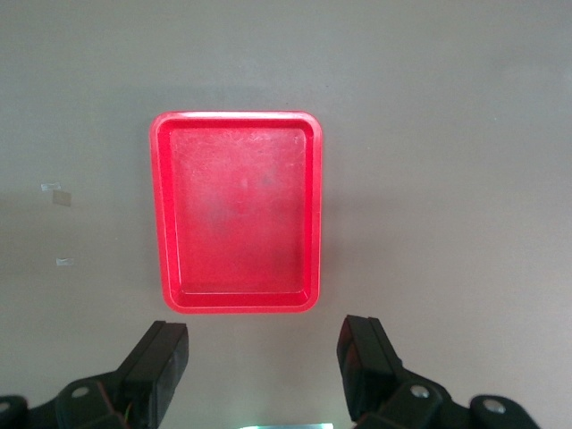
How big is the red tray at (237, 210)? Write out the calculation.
True size ≈ 33.1 cm
Edges: (235, 112), (235, 313)
Size in pixels = 313 - 112 = 201 px
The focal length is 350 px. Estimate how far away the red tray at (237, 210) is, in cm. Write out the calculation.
Distance = focal length * true size / size in pixels = 350 * 33.1 / 201 = 57.6 cm
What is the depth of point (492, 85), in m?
0.547
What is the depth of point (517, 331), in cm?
64.4
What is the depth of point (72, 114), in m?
0.544
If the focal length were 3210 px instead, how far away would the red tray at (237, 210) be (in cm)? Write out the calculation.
Distance = focal length * true size / size in pixels = 3210 * 33.1 / 201 = 528.6 cm
